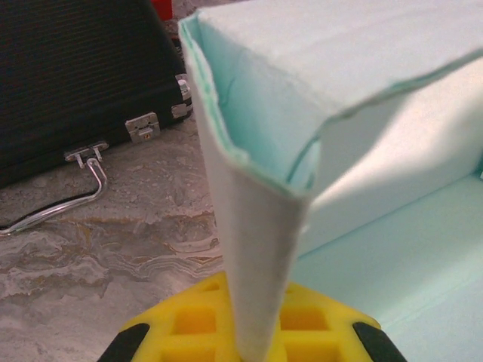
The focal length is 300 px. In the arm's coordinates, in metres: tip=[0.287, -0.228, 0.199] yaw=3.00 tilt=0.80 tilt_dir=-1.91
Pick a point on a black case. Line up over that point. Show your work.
Black case: pixel (89, 65)
Spot straight below the gripper: (210, 286)
Offset right in the picture ≈ -0.107 m
Offset up in the picture ≈ 0.165 m
Picture right, in the arm's axes = (cos(yaw), sin(yaw)) = (cos(3.00), sin(3.00)) = (-0.990, 0.141)
Picture up, in the arm's axes = (-sin(yaw), cos(yaw)) = (-0.141, -0.990)
Move = offset right · picture right + offset up · picture up = -0.107 · (-0.990, 0.141) + 0.165 · (-0.141, -0.990) = (0.083, -0.178) m
New position = tip + move = (0.287, -0.228) + (0.083, -0.178) = (0.370, -0.406) m
Distance to move = √(0.083² + (-0.178)²) = 0.196 m
Lined up before moving (within 0.02 m)? 0.196 ≥ 0.02, so no
